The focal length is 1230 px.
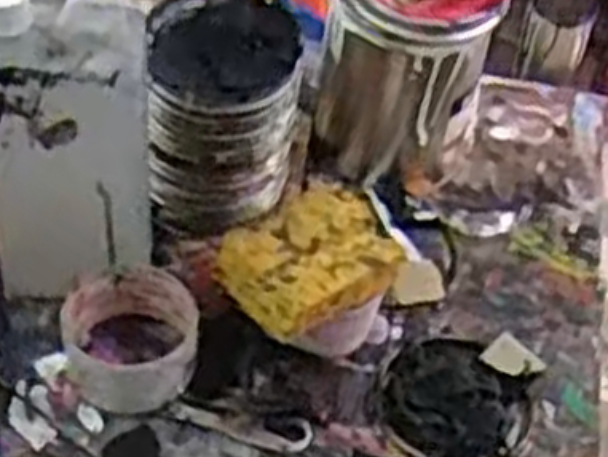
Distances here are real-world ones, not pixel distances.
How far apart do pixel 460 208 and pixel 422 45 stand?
0.472ft

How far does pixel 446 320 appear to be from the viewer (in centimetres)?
82.6

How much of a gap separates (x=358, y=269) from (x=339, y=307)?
0.083 ft

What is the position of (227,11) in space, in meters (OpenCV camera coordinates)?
(-0.048, -0.135, 0.780)

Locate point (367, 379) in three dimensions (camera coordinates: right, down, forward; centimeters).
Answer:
(4.1, 9.7, 79.0)

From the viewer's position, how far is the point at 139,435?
73.3 centimetres

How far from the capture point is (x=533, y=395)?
79.1 cm

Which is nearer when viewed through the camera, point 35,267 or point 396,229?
point 35,267

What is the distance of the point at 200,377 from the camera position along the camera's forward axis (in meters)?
0.764

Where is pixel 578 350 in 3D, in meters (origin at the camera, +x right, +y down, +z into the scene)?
(0.182, 0.081, 0.828)

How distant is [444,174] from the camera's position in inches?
35.96

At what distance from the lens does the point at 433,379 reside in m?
0.793

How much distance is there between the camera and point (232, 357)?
0.775 m

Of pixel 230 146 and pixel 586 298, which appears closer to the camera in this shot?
pixel 230 146

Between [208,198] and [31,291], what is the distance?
132 mm

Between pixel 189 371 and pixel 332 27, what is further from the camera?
pixel 332 27

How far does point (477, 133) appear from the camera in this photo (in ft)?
3.120

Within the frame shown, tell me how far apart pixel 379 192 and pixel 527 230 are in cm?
11.3

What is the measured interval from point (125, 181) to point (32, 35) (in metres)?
0.103

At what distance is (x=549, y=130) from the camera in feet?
3.154

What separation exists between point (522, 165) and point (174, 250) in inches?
11.07
